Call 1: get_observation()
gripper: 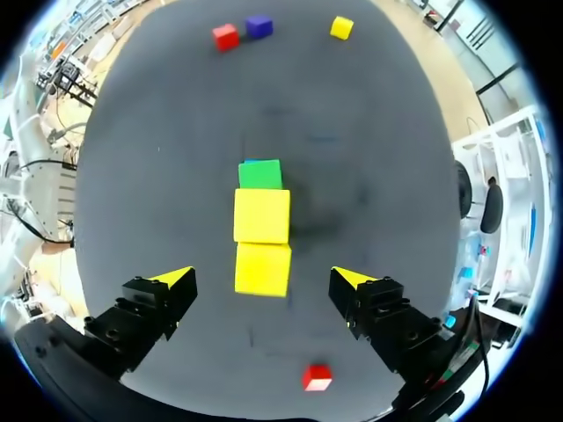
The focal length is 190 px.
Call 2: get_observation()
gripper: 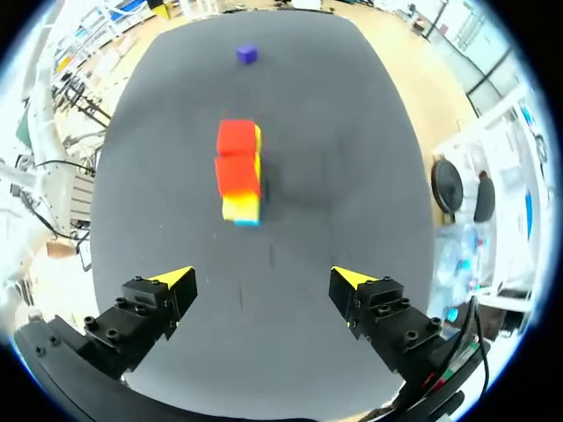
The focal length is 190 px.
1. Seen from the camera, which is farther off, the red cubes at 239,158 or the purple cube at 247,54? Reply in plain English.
Between the red cubes at 239,158 and the purple cube at 247,54, the object deeper in the scene is the purple cube.
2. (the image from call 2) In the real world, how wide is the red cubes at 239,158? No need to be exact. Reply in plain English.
Measured across, the red cubes at 239,158 comes to 3 cm.
